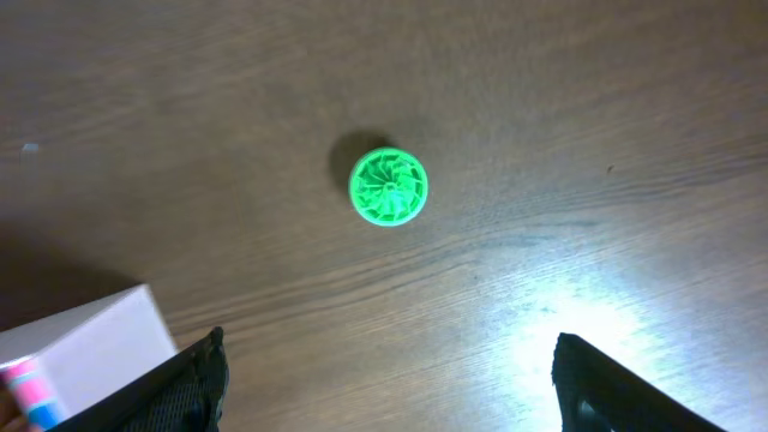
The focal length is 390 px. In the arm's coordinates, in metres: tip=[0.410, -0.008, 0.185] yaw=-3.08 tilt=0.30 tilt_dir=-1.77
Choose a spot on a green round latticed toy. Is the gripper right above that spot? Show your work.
Green round latticed toy: at (388, 180)
Where the gripper would land: (361, 225)
Error right in the image: about 0.017 m
Error up in the image: about 0.033 m
Image right, in the arm's axes = (cos(yaw), sin(yaw)) = (cos(-3.08), sin(-3.08)) = (-0.998, -0.062)
Image up, in the arm's axes = (-sin(yaw), cos(yaw)) = (0.062, -0.998)
Move = error right * image right + error up * image up = 0.017 * (-0.998, -0.062) + 0.033 * (0.062, -0.998) = (-0.015, -0.034) m
Target = tip + move = (0.410, -0.008) + (-0.015, -0.034) = (0.395, -0.042) m
Length of the move = sqrt((-0.015)^2 + (-0.034)^2) = 0.037 m
Lined up (within 0.02 m)? 0.037 >= 0.02, so no
